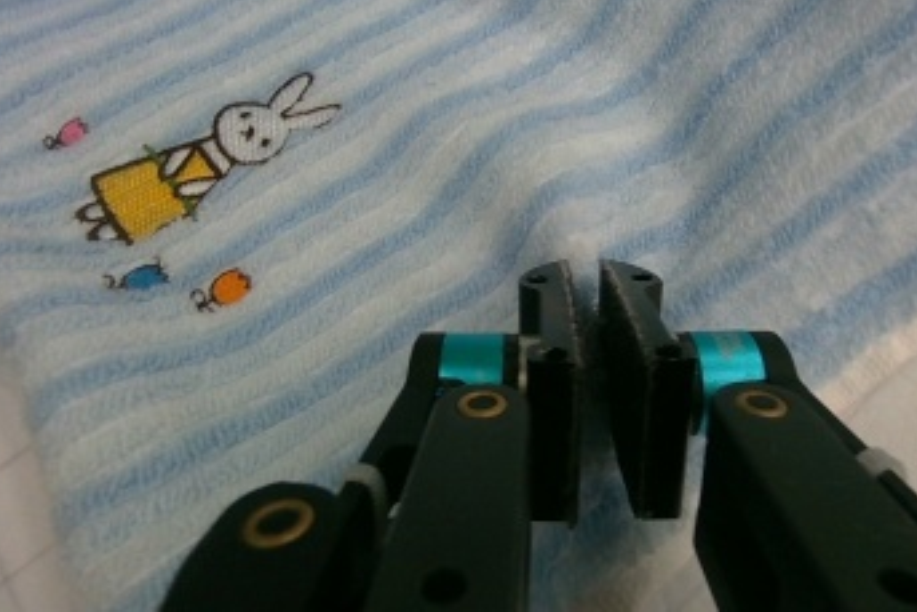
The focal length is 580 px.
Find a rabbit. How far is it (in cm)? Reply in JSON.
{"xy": [151, 191], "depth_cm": 13.1}
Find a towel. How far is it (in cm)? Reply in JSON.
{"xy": [282, 156], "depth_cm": 13.4}
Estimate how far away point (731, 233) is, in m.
0.122
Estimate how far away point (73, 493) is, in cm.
10.1
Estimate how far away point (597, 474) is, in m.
0.089
